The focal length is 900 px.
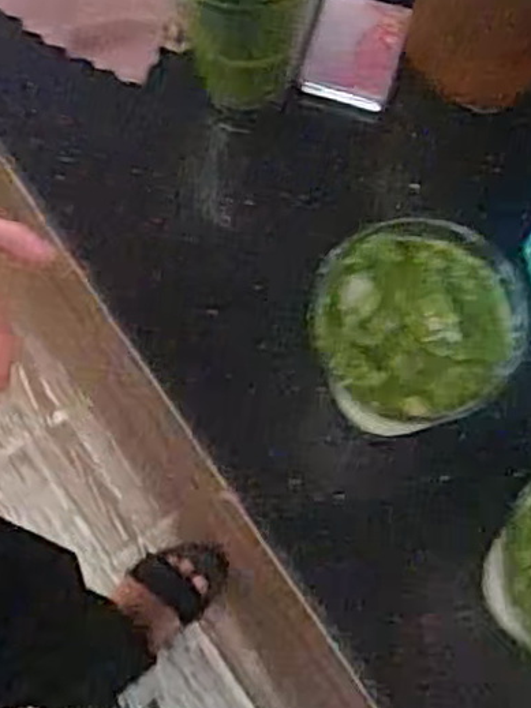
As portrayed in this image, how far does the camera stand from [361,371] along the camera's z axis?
0.386m

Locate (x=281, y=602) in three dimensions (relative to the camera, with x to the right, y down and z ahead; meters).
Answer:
(0.027, 0.335, 1.281)

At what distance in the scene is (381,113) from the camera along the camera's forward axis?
1.837ft

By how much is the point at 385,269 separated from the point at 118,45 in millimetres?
274

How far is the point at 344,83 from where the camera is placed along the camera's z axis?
561 millimetres

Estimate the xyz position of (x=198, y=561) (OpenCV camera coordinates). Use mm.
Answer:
(-89, 285, 1315)

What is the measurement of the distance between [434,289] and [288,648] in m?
0.974

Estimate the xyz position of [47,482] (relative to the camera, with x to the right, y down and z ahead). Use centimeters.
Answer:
(-31.4, 18.1, 138.4)

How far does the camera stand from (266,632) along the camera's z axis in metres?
1.281

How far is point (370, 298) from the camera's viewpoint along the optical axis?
0.396 m

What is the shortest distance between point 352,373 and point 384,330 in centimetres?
2.4

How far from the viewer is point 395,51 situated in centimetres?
55.7

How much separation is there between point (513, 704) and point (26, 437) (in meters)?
0.989

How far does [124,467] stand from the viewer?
4.449ft

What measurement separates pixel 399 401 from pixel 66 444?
1.059 meters

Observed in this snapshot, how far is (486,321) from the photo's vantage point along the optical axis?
389 mm

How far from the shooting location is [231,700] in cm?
129.0
